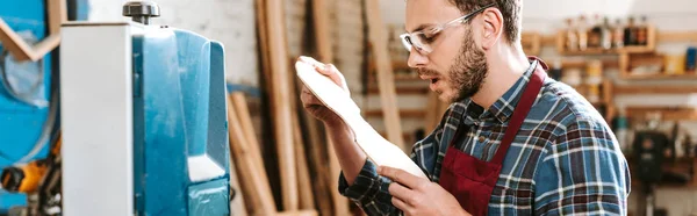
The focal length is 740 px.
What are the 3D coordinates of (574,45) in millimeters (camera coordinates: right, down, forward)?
(1853, -510, 6086)

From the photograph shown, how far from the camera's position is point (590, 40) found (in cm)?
609

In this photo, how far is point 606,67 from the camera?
618 centimetres

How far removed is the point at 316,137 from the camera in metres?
4.85

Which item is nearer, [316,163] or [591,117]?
[591,117]

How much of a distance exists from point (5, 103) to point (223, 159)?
5.08 feet

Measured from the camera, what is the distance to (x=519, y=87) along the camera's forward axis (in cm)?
157

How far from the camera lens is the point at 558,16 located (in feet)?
20.6

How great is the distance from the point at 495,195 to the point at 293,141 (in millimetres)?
3119

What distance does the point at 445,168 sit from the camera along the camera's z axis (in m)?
1.66

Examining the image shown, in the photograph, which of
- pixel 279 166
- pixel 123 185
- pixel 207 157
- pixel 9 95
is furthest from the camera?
pixel 279 166

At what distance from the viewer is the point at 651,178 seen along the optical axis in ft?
18.8

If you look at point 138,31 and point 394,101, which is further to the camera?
point 394,101

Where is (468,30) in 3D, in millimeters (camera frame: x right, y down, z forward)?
(250, -161, 1542)

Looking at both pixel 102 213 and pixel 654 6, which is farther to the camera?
pixel 654 6

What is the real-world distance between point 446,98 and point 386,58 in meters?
3.56

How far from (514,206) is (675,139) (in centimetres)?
489

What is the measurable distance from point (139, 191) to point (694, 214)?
5713 millimetres

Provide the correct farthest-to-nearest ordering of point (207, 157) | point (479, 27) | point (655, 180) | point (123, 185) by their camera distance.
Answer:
point (655, 180) → point (479, 27) → point (207, 157) → point (123, 185)

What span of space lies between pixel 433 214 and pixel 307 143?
11.4 ft

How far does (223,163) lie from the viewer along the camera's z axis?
133 cm

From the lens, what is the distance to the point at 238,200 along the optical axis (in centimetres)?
395

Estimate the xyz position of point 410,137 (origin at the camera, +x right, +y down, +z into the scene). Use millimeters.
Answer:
(549, 262, 6559)
